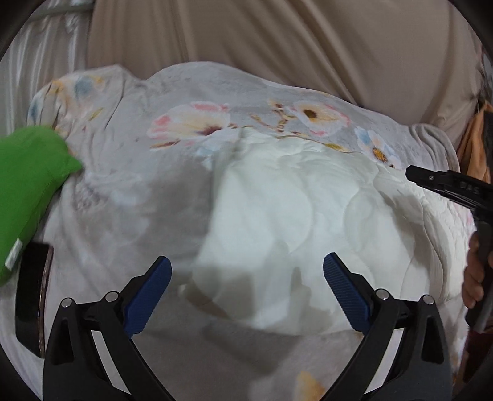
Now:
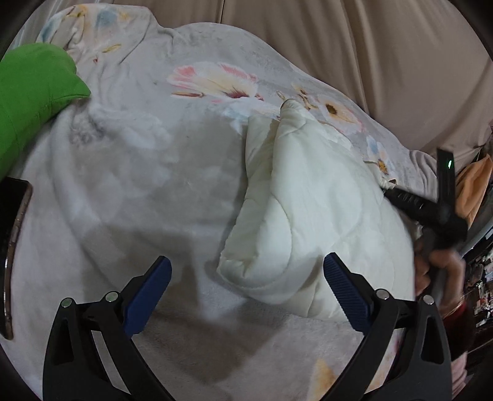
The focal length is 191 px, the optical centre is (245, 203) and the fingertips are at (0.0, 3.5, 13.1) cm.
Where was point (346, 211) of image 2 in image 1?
[290, 229]
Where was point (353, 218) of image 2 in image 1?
[300, 233]
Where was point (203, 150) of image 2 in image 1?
[176, 196]
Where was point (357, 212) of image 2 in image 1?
[305, 226]
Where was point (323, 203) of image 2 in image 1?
[259, 227]
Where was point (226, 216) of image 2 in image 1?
[194, 249]
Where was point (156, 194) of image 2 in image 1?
[140, 241]
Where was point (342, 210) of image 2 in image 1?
[284, 229]
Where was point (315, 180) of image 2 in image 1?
[251, 207]
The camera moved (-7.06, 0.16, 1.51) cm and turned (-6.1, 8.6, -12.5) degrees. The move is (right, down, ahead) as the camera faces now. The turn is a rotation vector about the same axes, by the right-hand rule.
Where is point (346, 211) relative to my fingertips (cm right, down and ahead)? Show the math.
Match in image 1: (290, 229)
Lens distortion: too large to triangulate
Depth by eye ≈ 13.6 cm
Right of the camera ≈ 8.0 cm
Down from the camera ≈ 0.7 cm
From the fingertips = (right, down, depth) − fingertips = (8.0, 0.7, 13.6) − (0.0, 3.5, 13.1) = (8.0, -2.8, 0.5) cm
Is that point where the fingertips would close? no
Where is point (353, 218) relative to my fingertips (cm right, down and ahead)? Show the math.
Match in image 1: (300, 233)
Lens distortion: too large to triangulate
Depth by eye ≈ 13.7 cm
Right of the camera ≈ 8.8 cm
Down from the camera ≈ 1.2 cm
From the fingertips = (right, down, depth) − fingertips = (8.8, 1.2, 13.7) − (0.0, 3.5, 13.1) = (8.8, -2.3, 0.6) cm
Is that point where the fingertips would close? no
